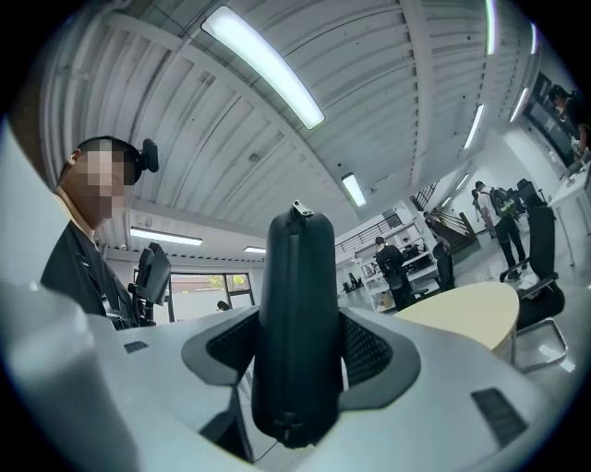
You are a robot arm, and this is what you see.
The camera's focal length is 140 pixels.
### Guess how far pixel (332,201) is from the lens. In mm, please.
I'd say 3058mm.

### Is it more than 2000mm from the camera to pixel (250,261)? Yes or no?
yes

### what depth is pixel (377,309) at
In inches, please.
Maybe 128in.

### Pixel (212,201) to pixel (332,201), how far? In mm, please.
Roughly 2418mm in a straight line.

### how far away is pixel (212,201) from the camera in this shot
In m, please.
1.99m from the camera.

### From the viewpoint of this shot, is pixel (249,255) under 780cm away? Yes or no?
yes

